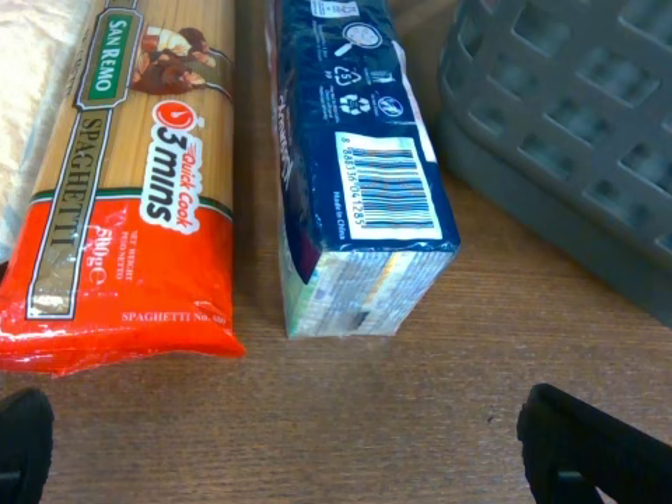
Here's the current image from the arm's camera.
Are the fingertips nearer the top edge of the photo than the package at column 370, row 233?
No.

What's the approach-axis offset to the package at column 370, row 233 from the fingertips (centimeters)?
The package at column 370, row 233: 6.1 centimeters.

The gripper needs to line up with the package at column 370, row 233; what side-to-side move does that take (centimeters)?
2.3 centimeters right, approximately.

